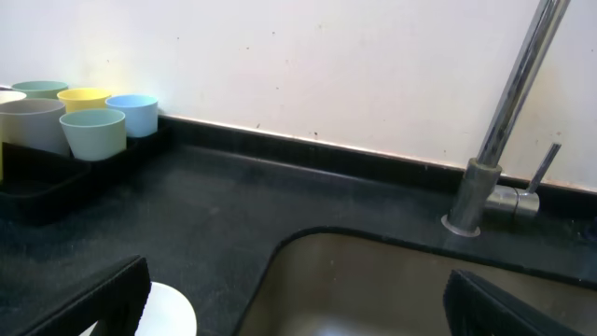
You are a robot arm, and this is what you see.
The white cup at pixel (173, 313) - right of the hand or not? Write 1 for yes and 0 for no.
0
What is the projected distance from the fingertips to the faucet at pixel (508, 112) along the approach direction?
10 in.
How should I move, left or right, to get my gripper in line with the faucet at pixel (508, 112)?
Right.
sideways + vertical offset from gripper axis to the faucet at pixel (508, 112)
Right: 9 in; down: 1 in.
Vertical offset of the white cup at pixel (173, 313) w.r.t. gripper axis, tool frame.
Down: 4 in.
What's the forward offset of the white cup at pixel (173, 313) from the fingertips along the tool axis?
2 in.
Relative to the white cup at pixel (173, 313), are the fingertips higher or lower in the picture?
Higher.
